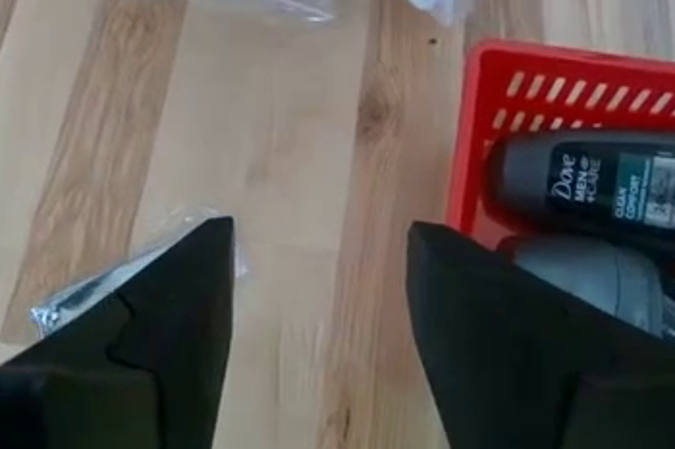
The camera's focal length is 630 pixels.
1. How far do the arm's fingertips sit from the red basket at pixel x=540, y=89 (mm)? Don't use digits.
one hundred fifty-two millimetres
